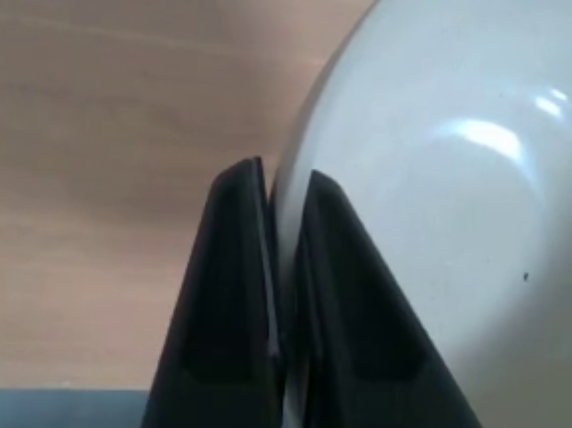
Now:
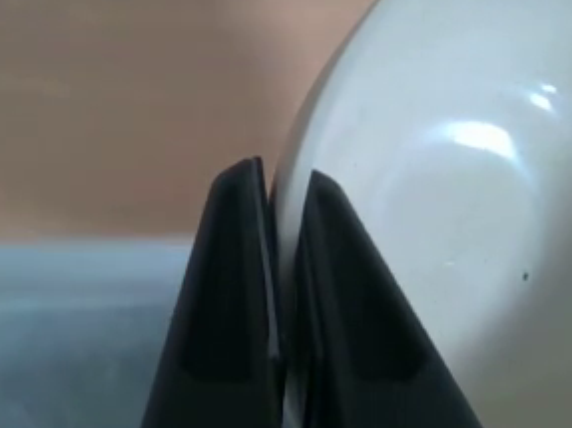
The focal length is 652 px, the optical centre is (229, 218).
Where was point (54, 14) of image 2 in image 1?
[96, 152]
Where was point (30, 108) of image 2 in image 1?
[66, 248]
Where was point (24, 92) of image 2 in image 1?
[61, 232]
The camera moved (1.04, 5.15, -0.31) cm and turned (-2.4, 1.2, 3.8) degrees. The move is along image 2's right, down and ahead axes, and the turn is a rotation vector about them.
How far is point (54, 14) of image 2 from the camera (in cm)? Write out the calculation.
Match in image 1: (96, 152)
Lens distortion: small
Corrected for the turn = (96, 152) rotated by (2.4, -1.2, -3.8) degrees = (76, 133)
Shift in y = 133 - 14 = 119 px
Pixels from centre = 133 - 218 = -85 px
Depth = (focal length * move down - pixels from centre * move ahead) / shift = (652 * 5.15 - (-85) * (-0.31)) / 119 = (3357.8 - 26.35) / 119 = 3331.45 / 119 = 28.0 cm
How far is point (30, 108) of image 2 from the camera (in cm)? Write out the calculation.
Match in image 1: (66, 248)
Lens distortion: small
Corrected for the turn = (66, 248) rotated by (2.4, -1.2, -3.8) degrees = (53, 232)
Shift in y = 232 - 108 = 124 px
Pixels from centre = 232 - 218 = 14 px
Depth = (focal length * move down - pixels from centre * move ahead) / shift = (652 * 5.15 - 14 * (-0.31)) / 124 = (3357.8 - (-4.34)) / 124 = 3362.14 / 124 = 27.1 cm
